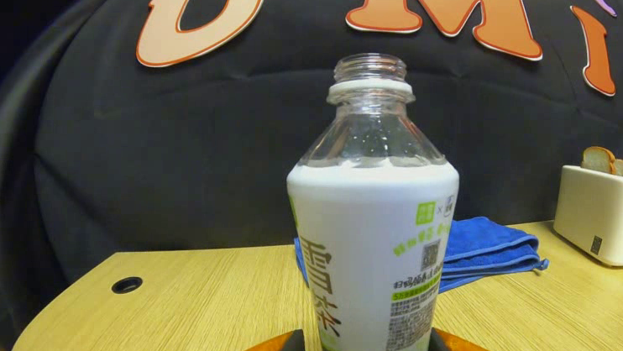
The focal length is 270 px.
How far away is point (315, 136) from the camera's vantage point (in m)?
0.40

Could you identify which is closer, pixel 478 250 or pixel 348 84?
pixel 348 84

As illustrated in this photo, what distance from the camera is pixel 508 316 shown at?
0.17 meters

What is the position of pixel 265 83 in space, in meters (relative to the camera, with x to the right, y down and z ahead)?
(-0.074, -0.161, 0.388)

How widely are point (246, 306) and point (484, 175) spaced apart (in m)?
0.42

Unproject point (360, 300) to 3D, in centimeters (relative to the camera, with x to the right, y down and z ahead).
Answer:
(1.4, 4.3, 7.3)

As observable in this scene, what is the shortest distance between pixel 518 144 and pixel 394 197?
0.45 metres

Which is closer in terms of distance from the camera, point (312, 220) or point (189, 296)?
point (312, 220)

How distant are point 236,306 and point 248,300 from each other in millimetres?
18

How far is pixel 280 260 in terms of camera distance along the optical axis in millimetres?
378

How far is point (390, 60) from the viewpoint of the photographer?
0.08 m

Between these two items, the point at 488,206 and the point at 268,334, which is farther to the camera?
the point at 488,206

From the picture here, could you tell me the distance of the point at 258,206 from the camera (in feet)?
1.39

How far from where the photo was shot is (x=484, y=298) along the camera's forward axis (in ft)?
0.68

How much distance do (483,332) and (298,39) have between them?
1.582 ft

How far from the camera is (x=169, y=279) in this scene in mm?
329

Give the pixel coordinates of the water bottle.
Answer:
[370, 254]

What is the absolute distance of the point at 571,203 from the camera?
29.4 cm
